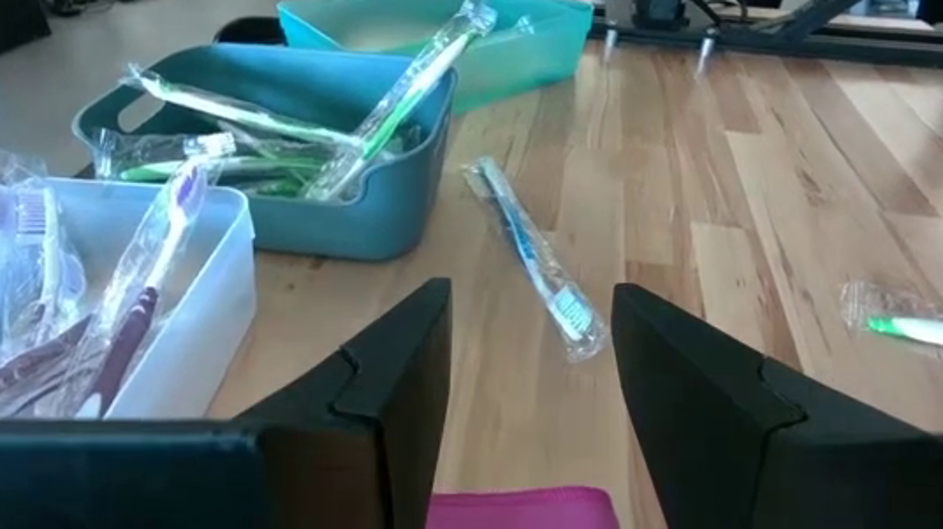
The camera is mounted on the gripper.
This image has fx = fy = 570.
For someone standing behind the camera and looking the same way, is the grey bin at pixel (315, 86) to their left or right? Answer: Left
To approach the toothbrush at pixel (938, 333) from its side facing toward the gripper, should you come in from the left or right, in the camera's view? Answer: Left
